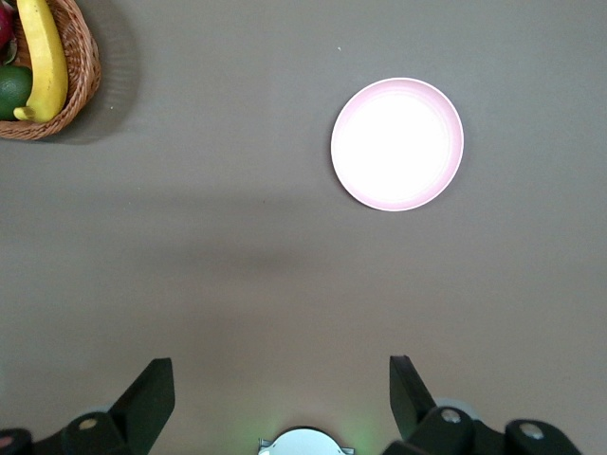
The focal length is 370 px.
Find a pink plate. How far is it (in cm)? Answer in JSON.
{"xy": [396, 141], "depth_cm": 56.2}
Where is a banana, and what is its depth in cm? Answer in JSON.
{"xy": [45, 103], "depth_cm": 52.3}
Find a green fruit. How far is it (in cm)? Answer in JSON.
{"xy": [15, 78], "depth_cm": 52.6}
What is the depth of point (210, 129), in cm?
58.6
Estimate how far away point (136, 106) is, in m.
0.59
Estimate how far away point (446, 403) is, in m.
0.66
